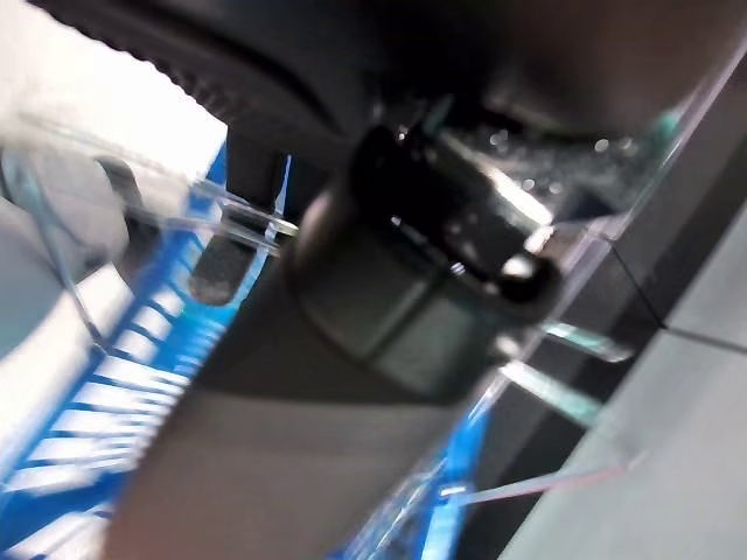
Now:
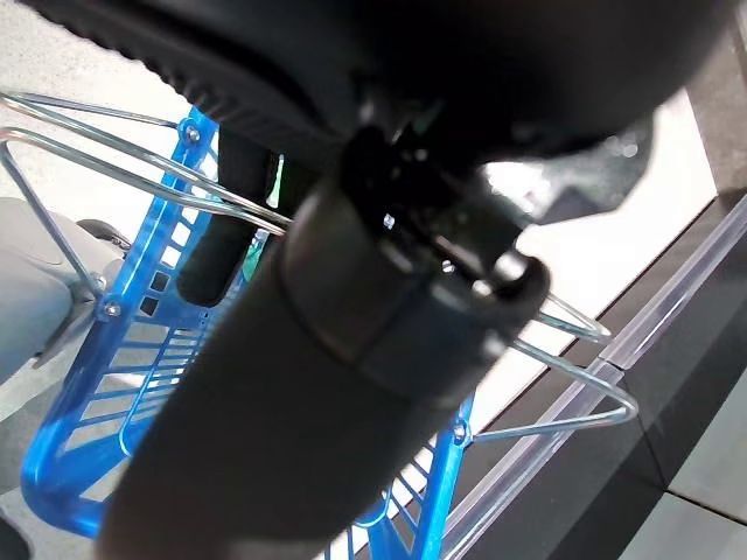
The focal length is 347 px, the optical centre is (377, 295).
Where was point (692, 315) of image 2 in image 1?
[687, 162]
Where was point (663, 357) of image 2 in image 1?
[651, 216]
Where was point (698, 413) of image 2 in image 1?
[692, 260]
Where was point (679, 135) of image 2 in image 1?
out of view
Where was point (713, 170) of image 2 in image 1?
out of view
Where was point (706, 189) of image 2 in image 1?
out of view
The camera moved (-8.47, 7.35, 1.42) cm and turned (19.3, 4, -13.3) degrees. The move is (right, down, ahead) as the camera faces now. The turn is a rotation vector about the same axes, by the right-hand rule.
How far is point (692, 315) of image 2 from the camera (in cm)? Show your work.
In image 1: (687, 162)
Lens distortion: small
With the camera's turn undone = (687, 162) rotated by (-19.3, -4, 13.3) degrees = (644, 352)
Parallax in x = 644 − 692 = -48 px
Pixels from centre = 644 − 377 = 267 px
Depth = (focal length × move right − pixels from centre × move ahead) / parallax = (347 × (-8.47) − 267 × 1.42) / (-48) = (-2939.09 − 379.14) / (-48) = -3318.23 / (-48) = 69.1 cm
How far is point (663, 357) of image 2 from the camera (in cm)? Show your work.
In image 1: (651, 216)
Lens distortion: small
With the camera's turn undone = (651, 216) rotated by (-19.3, -4, 13.3) degrees = (613, 394)
Parallax in x = 613 − 663 = -50 px
Pixels from centre = 613 − 377 = 236 px
Depth = (focal length × move right − pixels from centre × move ahead) / parallax = (347 × (-8.47) − 236 × 1.42) / (-50) = (-2939.09 − 335.12) / (-50) = -3274.21 / (-50) = 65.5 cm
